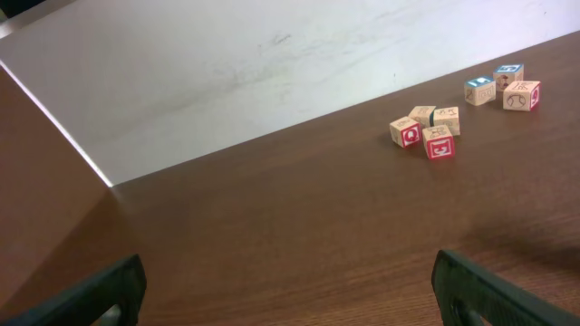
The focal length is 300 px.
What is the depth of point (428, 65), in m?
0.563
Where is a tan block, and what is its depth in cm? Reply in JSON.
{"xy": [522, 91], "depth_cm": 37.9}
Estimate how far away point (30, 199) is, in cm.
55.9
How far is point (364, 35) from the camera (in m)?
0.538
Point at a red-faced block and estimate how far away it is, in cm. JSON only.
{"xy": [438, 137], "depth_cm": 36.1}
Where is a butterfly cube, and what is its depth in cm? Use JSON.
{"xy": [480, 86], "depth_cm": 42.7}
